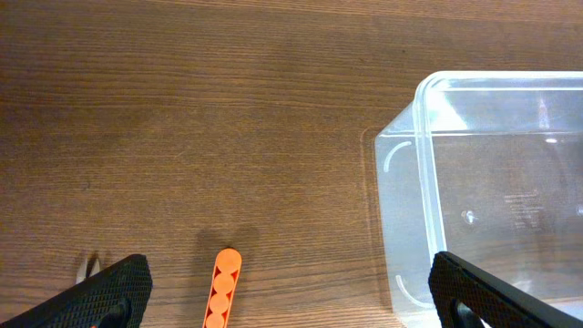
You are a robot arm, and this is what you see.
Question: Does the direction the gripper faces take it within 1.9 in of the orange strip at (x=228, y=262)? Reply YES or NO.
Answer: NO

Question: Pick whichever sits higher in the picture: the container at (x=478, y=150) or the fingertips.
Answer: the container at (x=478, y=150)

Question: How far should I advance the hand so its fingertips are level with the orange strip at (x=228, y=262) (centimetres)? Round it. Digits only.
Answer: 9

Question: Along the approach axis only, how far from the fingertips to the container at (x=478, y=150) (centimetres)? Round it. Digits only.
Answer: 19

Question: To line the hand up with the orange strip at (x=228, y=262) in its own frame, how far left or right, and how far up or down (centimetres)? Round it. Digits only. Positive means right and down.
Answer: -5, 9

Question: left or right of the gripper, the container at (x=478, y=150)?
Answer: right

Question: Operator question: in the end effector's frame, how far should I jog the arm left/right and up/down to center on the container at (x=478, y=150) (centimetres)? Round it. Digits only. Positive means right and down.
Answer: 18, 4

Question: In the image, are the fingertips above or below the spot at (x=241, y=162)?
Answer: below

